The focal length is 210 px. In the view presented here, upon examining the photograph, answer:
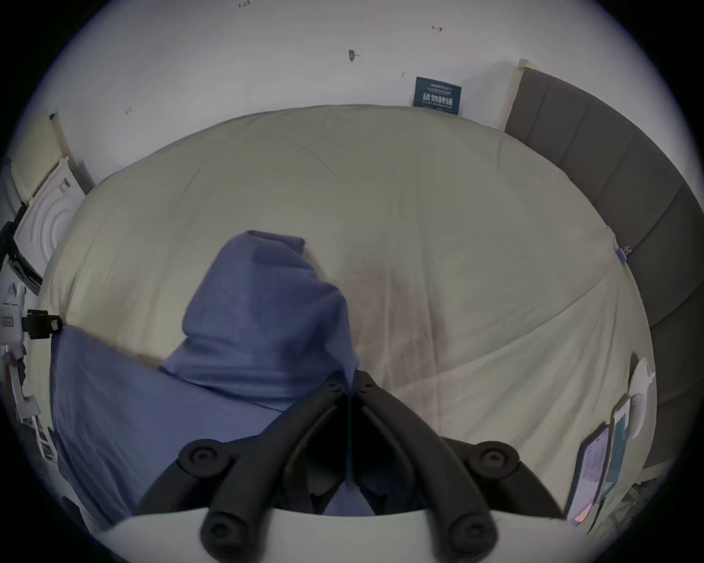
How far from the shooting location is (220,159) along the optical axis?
303 mm

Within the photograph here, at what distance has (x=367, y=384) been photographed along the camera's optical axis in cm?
8.8

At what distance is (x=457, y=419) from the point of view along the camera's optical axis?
11.3cm

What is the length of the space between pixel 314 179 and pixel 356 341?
0.204m

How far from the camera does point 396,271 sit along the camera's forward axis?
0.172 m

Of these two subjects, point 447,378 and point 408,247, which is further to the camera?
point 408,247

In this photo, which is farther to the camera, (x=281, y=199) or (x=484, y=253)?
(x=281, y=199)

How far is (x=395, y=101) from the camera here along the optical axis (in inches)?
21.10

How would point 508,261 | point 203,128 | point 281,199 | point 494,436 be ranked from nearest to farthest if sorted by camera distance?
point 494,436
point 508,261
point 281,199
point 203,128

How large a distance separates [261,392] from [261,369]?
16 mm

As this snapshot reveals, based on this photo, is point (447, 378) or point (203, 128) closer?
point (447, 378)

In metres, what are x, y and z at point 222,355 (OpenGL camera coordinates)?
(-0.095, -0.054, -0.129)

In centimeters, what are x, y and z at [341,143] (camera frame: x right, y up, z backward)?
(-1.7, 23.7, -30.6)

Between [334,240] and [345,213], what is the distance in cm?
3.8

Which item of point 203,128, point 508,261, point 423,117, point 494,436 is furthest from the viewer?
point 203,128

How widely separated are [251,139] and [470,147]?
0.464m

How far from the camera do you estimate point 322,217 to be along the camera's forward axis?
0.205 m

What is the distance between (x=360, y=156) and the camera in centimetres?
27.8

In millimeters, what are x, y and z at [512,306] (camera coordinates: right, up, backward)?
(146, -23, -153)

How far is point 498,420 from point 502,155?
1.610ft

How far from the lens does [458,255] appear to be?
180 millimetres

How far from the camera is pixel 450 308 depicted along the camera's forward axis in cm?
15.4

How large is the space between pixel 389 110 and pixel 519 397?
0.678m
